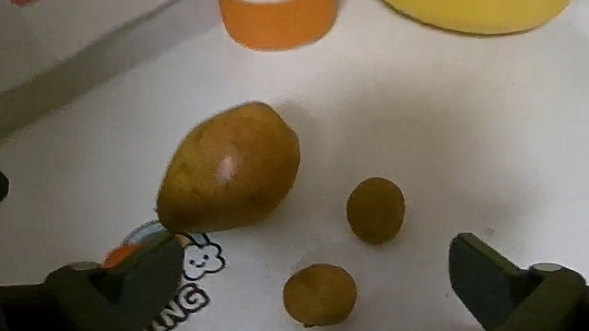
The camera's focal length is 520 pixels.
[INFO] grip width for the mango: 2.5 inches
[INFO] camera-to-mango distance: 8.6 inches
